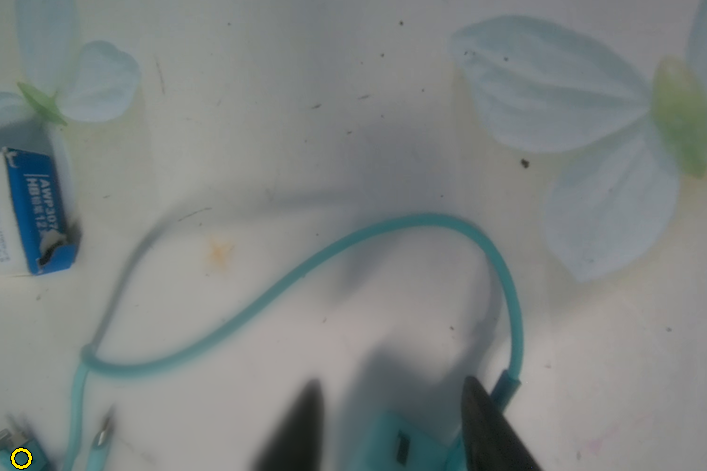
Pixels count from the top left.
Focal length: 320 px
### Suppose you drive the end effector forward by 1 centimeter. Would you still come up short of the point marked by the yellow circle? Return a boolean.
True

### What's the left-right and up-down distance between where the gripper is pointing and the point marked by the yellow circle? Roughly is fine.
Left: 18 centimeters / down: 8 centimeters.

